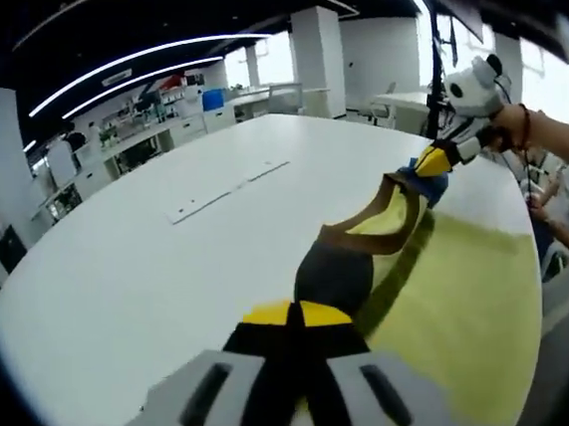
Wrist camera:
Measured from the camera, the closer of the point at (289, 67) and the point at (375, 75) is the point at (375, 75).
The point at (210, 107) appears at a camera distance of 2.2 metres.
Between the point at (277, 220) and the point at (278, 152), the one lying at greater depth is the point at (278, 152).
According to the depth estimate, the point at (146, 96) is 4.0 metres from the camera.
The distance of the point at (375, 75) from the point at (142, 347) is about 5.1 metres.
